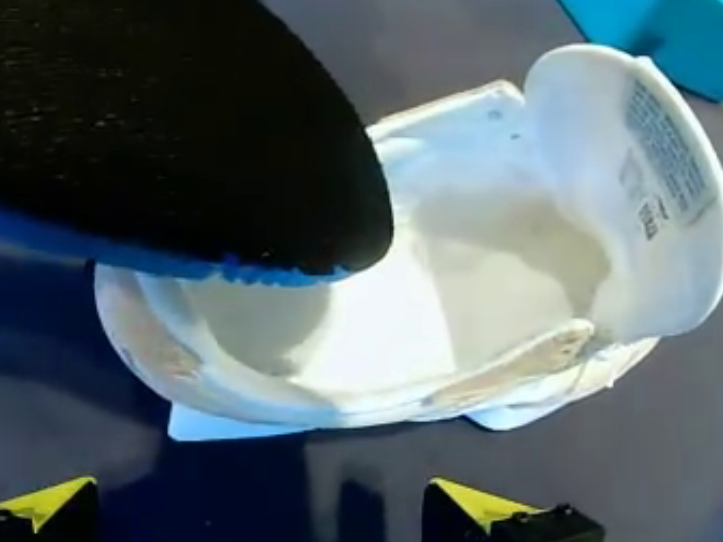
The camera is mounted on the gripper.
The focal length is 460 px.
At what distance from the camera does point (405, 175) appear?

0.156 metres

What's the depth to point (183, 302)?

0.087 metres

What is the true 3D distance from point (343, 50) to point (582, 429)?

0.270 metres

